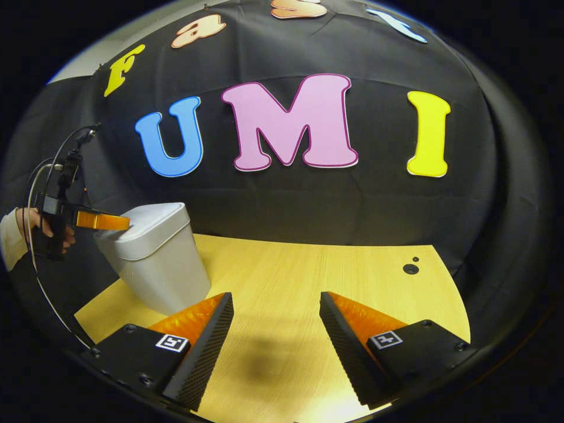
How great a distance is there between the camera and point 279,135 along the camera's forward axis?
49.3 cm

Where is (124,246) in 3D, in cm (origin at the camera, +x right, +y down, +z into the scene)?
(-30.4, 7.5, 26.3)

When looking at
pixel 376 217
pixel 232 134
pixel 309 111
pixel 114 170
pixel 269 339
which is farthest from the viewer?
pixel 114 170

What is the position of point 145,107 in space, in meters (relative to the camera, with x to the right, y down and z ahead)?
(-0.518, -0.471, 0.476)

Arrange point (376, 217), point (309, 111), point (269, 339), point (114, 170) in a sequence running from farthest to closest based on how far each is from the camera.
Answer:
point (114, 170) → point (376, 217) → point (309, 111) → point (269, 339)

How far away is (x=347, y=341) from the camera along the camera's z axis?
2.93 inches

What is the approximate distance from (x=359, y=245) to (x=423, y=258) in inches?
10.85

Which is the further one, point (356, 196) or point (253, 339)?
point (356, 196)

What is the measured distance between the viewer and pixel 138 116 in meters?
0.496

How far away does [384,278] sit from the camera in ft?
1.613

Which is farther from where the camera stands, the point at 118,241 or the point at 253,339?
the point at 253,339

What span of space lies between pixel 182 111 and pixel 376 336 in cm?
73.1

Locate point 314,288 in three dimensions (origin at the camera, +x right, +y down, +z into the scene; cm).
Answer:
(9.8, 25.1, 49.6)

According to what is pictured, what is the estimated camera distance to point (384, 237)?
611 millimetres

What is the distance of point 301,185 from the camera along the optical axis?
56.9cm

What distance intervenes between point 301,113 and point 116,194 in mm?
950

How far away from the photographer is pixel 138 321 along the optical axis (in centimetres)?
34.8

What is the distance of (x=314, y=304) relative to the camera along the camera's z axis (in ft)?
1.448

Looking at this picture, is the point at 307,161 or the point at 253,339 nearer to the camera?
the point at 253,339

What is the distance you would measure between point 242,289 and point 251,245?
247mm

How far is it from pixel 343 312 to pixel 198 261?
451mm

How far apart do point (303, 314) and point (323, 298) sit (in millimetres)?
355

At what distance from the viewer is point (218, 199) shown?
65.7 cm
